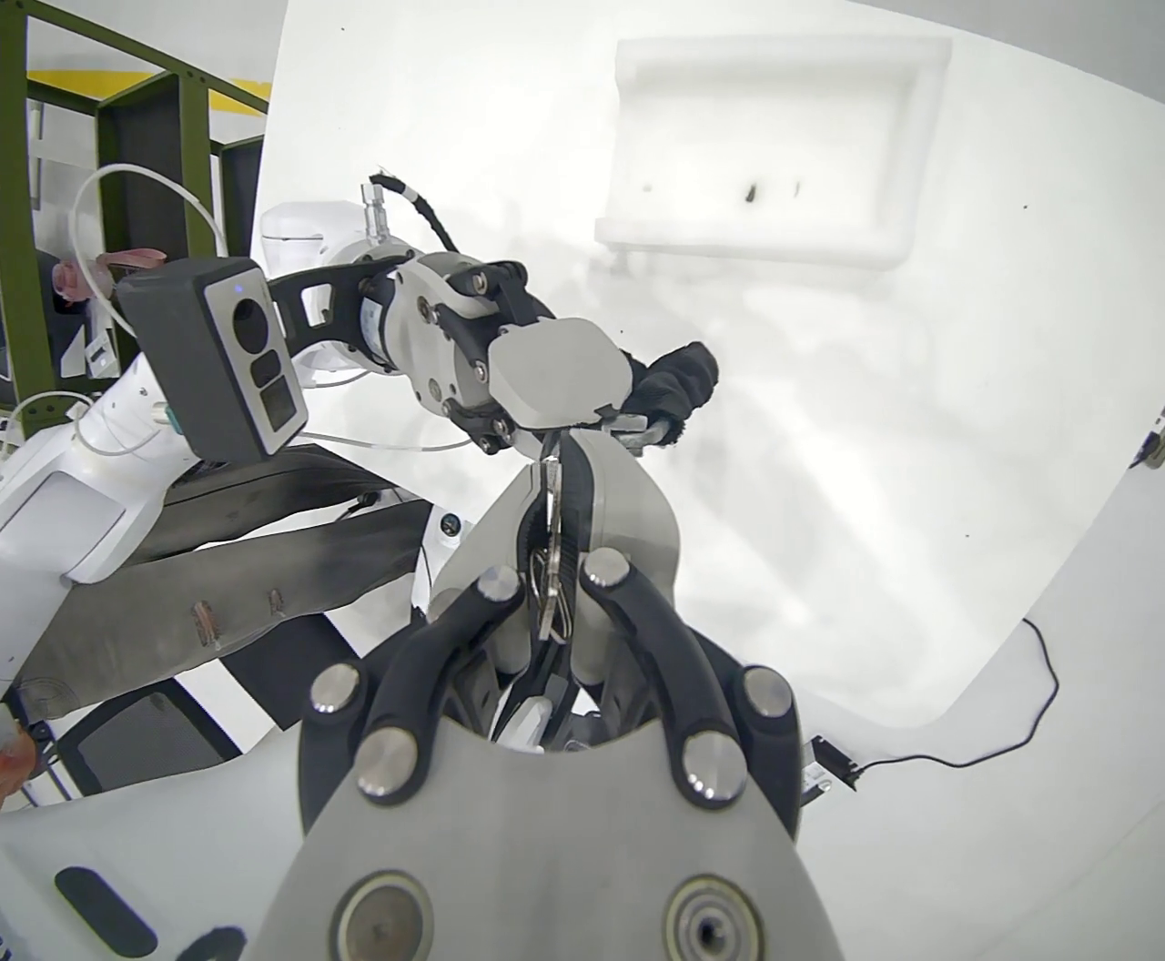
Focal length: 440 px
width of the white foam tray at pixel x=773, y=154 (inches) = 7
object length the white foam tray at pixel x=773, y=154 (inches) = 10
